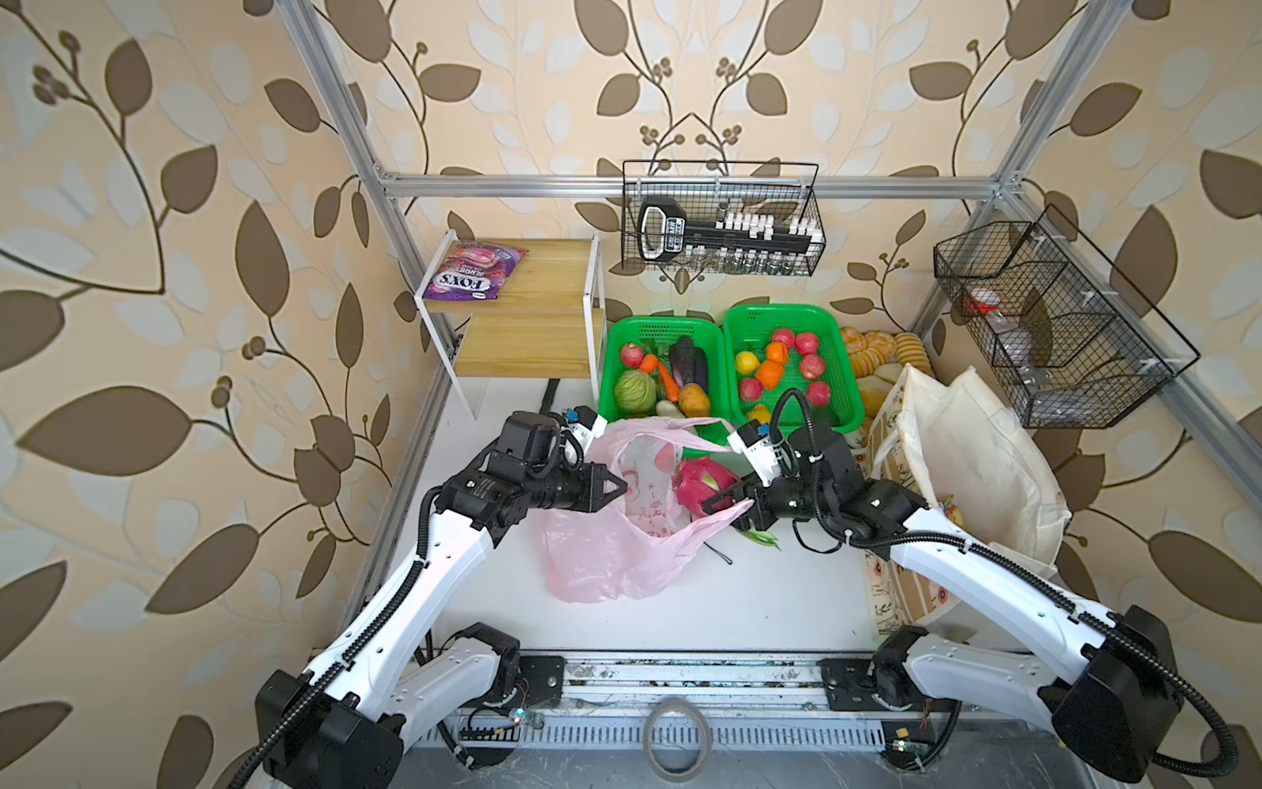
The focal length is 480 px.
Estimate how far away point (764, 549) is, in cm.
70.7
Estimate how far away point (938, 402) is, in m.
0.776
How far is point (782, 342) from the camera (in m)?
1.159
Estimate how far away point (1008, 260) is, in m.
0.875
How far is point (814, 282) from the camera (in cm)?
112.5
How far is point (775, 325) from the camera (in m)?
1.199
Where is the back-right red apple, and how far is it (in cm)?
(806, 344), 115.3 cm
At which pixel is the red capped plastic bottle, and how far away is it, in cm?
(986, 300), 81.7 cm
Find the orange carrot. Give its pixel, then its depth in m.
(649, 363), 1.139 m
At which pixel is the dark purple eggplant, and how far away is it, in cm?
(687, 363), 109.5 cm
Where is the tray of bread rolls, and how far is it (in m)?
(877, 359), 1.124 m
